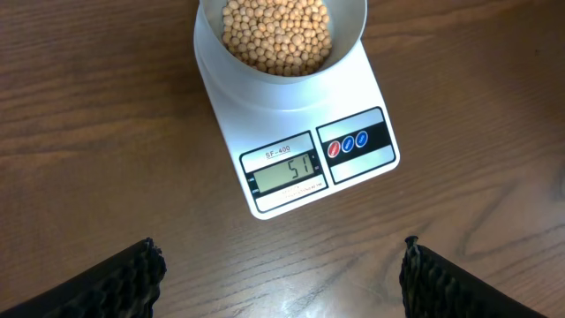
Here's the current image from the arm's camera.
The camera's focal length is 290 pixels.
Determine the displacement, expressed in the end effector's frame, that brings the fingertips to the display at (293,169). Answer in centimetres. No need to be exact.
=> Right: 1cm; down: 5cm; forward: 16cm.
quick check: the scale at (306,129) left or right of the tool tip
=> Right.
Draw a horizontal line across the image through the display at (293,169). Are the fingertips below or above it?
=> Below.
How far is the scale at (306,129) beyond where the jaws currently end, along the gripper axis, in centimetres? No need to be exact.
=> Approx. 17cm.
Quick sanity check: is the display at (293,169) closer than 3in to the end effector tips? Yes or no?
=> No.
